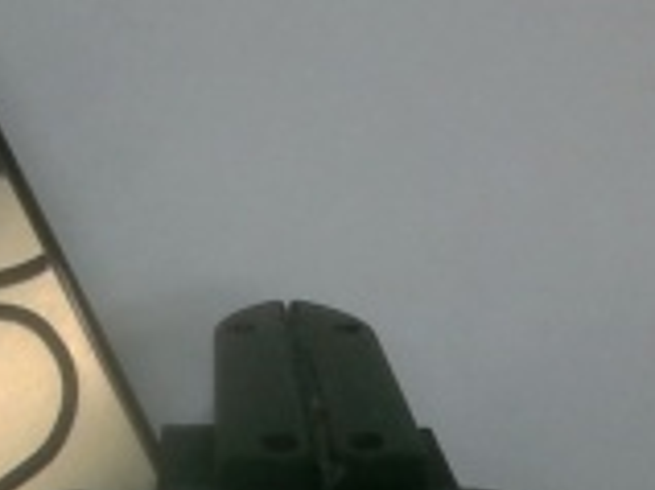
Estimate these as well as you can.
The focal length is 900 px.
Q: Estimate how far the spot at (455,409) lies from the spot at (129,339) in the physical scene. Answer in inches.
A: They're about 1.9 in apart.
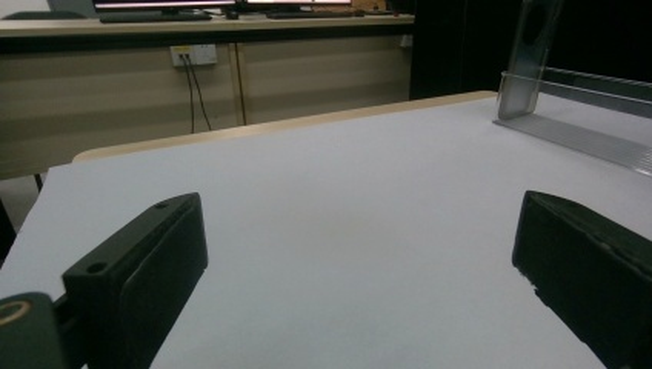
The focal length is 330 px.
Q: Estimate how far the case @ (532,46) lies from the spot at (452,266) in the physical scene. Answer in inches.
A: They're about 14.9 in apart.
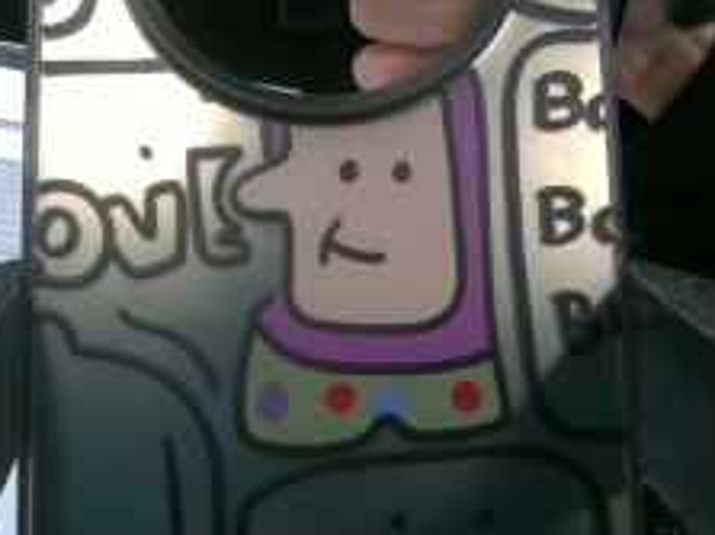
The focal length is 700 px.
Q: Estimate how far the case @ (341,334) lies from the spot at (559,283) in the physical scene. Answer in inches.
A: They're about 1.0 in apart.
